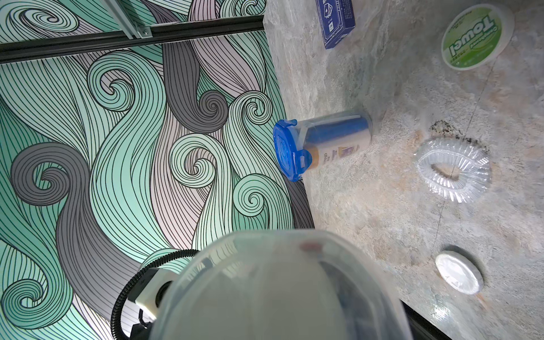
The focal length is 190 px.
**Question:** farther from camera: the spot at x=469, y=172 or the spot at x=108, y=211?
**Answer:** The spot at x=108, y=211.

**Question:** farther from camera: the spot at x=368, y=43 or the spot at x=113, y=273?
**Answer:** The spot at x=113, y=273.

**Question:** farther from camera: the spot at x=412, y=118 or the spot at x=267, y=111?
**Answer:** The spot at x=267, y=111.

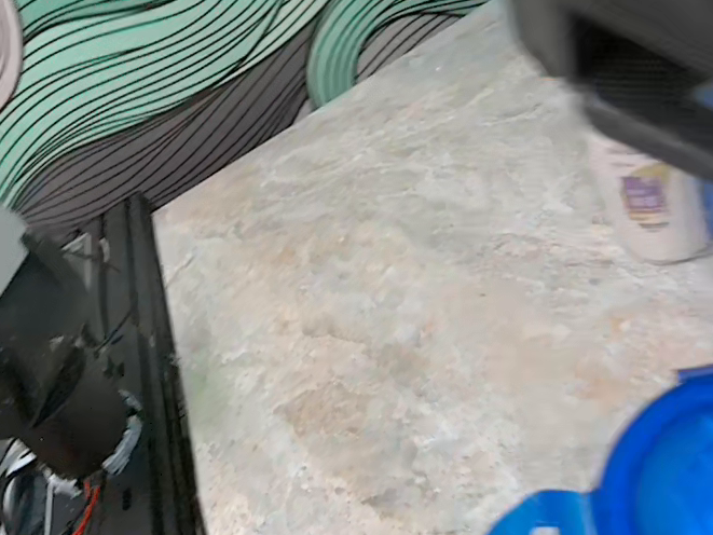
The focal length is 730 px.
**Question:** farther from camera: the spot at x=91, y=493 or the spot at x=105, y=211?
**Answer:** The spot at x=105, y=211.

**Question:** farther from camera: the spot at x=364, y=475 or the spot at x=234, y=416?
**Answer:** The spot at x=234, y=416.

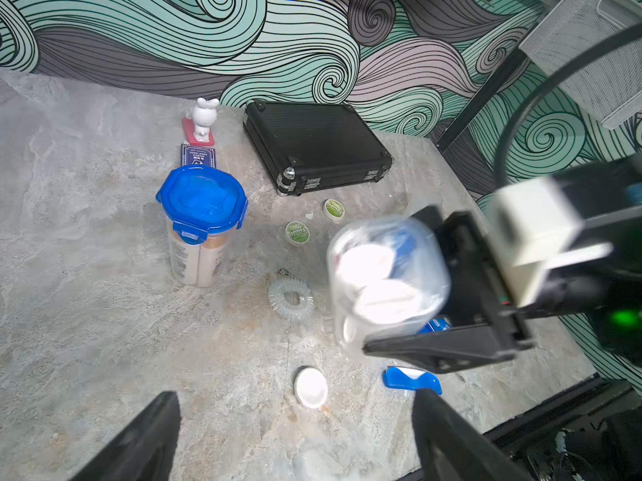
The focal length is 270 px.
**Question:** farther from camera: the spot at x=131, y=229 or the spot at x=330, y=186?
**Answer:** The spot at x=330, y=186.

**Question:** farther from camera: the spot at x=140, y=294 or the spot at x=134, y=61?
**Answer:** The spot at x=134, y=61.

